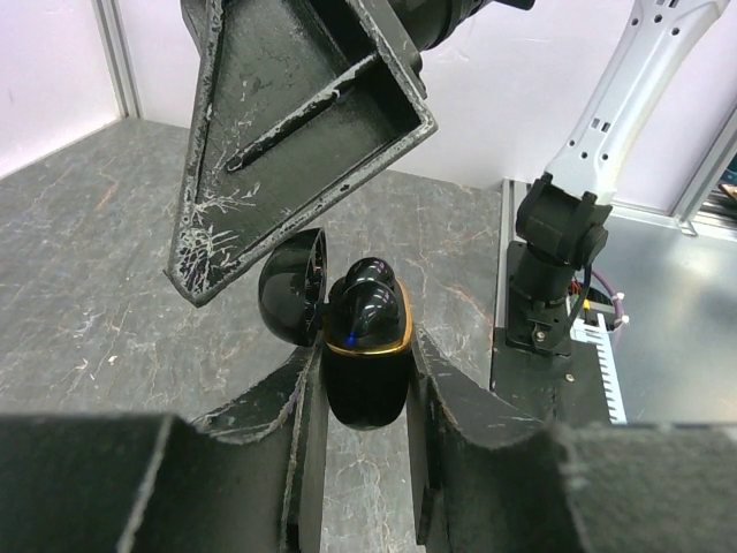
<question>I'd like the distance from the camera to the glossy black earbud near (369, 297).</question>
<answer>4.6 inches</answer>
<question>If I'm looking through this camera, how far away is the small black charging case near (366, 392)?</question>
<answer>4.7 inches</answer>
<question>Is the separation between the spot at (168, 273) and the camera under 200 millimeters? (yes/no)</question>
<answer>Yes</answer>
